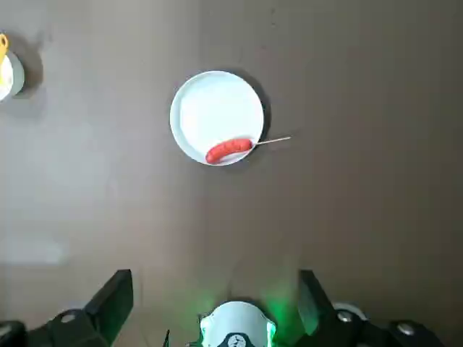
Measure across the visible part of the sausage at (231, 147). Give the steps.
Physical size ≈ 9.4 cm
Opposite edges: (206, 157), (250, 140)
Apparent size = √((250 - 206)² + (157 - 140)²) = 47 px
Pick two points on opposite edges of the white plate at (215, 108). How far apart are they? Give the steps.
Physical size ≈ 18.3 cm
Opposite edges: (173, 134), (256, 94)
Apparent size = √((256 - 173)² + (134 - 94)²) = 92 px
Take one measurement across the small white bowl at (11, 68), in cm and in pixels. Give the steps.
Physical size ≈ 8.1 cm
Opposite edges: (12, 53), (12, 96)
Apparent size = 96 - 53 = 43 px
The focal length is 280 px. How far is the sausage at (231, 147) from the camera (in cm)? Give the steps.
Distance = focal length × physical size / apparent size = 280 × 9.4 / 47 = 56.0 cm
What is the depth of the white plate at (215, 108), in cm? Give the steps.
Distance = focal length × physical size / apparent size = 280 × 18.3 / 92 = 55.7 cm
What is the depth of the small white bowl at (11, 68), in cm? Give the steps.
Distance = focal length × physical size / apparent size = 280 × 8.1 / 43 = 52.7 cm
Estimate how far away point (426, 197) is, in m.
0.59
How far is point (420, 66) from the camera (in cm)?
52.3
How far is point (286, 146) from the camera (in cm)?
57.7
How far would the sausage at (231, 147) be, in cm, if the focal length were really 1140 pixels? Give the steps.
Distance = focal length × physical size / apparent size = 1140 × 9.4 / 47 = 228.0 cm
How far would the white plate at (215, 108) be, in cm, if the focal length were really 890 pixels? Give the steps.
Distance = focal length × physical size / apparent size = 890 × 18.3 / 92 = 177.0 cm
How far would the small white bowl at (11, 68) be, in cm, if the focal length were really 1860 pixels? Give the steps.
Distance = focal length × physical size / apparent size = 1860 × 8.1 / 43 = 350.4 cm
